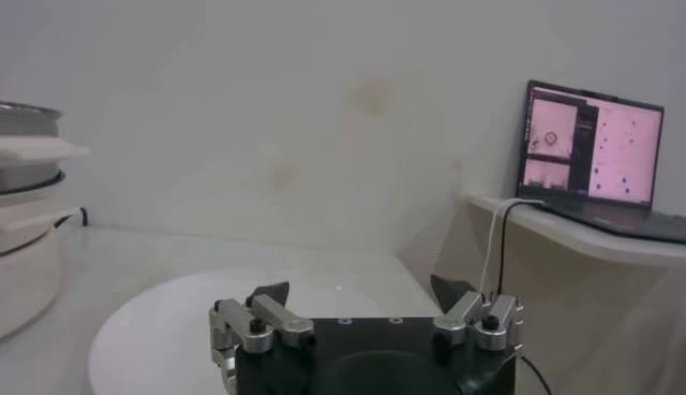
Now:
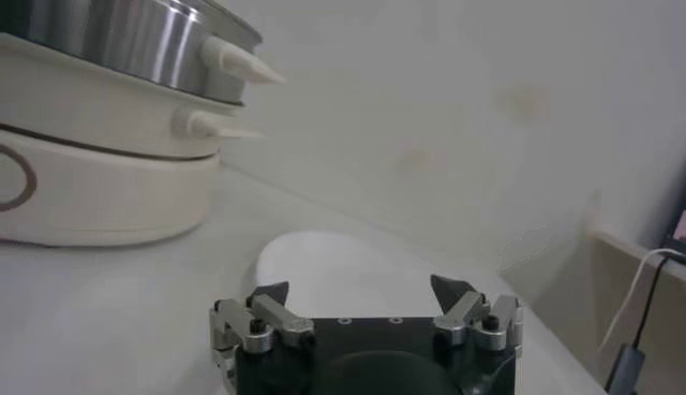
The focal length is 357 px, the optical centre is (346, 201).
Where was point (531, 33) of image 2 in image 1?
[360, 34]
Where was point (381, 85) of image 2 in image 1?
[235, 111]
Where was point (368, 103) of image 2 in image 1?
[227, 131]
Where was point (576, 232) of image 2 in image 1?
[450, 199]
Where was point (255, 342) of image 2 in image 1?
on the gripper
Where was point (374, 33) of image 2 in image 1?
[214, 63]
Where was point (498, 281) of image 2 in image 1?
[393, 263]
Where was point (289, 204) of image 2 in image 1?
[172, 249]
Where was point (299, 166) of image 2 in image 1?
[177, 207]
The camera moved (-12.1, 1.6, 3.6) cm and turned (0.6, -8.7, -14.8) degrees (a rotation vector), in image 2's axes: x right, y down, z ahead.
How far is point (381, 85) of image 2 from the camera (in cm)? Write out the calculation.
In image 1: (235, 111)
Lens distortion: small
With the camera's turn undone = (235, 111) rotated by (-0.6, 8.7, 14.8) degrees = (317, 100)
Shift in x = 317 − 381 = -64 px
Pixels from centre = 317 − 346 = -29 px
Depth = (focal length × move right − pixels from centre × move ahead) ÷ shift = (357 × (-12.1) − (-29) × 3.6) ÷ (-64) = (-4319.7 − (-104.4)) ÷ (-64) = -4215.3 ÷ (-64) = 65.9 cm
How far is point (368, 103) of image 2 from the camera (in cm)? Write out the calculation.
In image 1: (227, 131)
Lens distortion: small
With the camera's turn undone = (227, 131) rotated by (-0.6, 8.7, 14.8) degrees = (305, 117)
Shift in x = 305 − 368 = -63 px
Pixels from centre = 305 − 346 = -41 px
Depth = (focal length × move right − pixels from centre × move ahead) ÷ shift = (357 × (-12.1) − (-41) × 3.6) ÷ (-63) = (-4319.7 − (-147.6)) ÷ (-63) = -4172.1 ÷ (-63) = 66.2 cm
